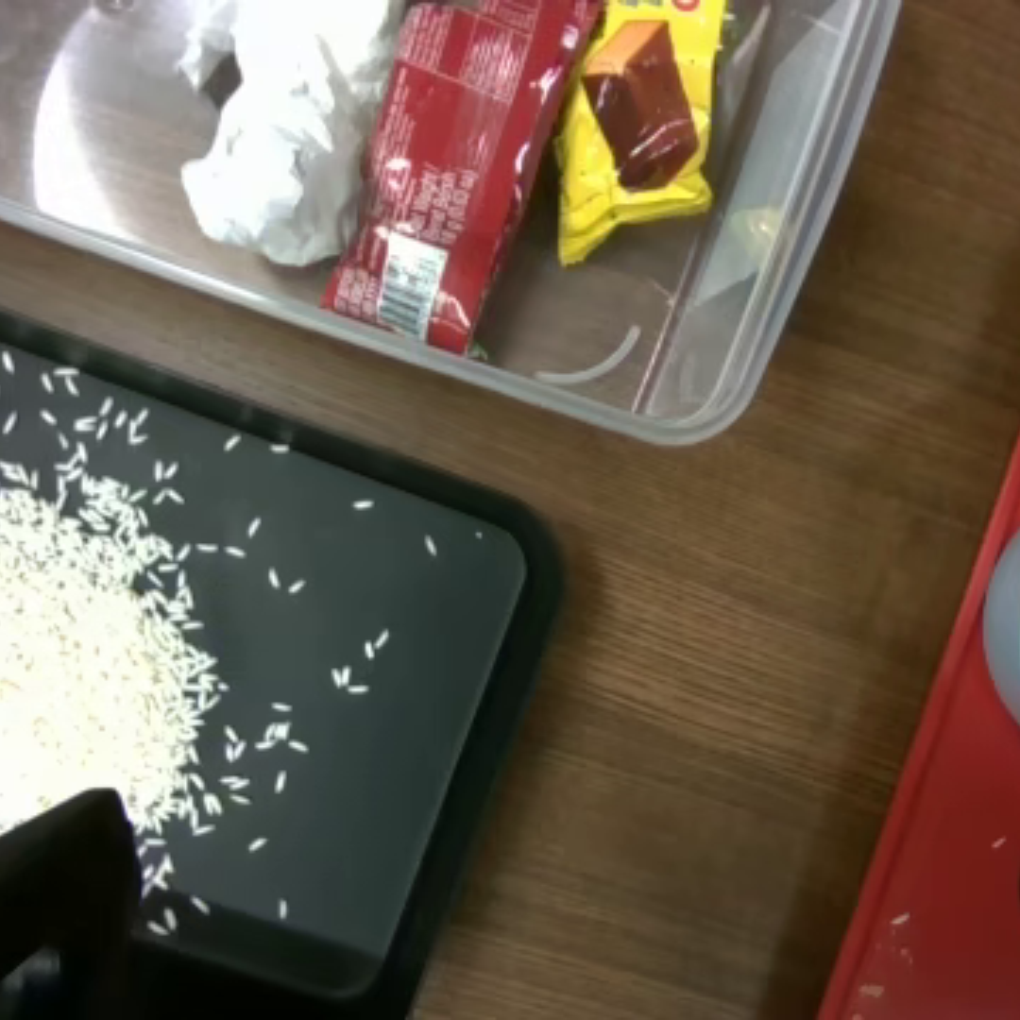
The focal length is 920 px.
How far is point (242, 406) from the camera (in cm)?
29.3
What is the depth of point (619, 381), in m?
0.307
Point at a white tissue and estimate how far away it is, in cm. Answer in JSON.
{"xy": [276, 185], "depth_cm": 24.5}
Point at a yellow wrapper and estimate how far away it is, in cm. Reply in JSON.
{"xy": [638, 103], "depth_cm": 26.5}
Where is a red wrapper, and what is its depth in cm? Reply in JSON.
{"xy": [483, 72], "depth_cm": 25.4}
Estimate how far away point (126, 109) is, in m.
0.293
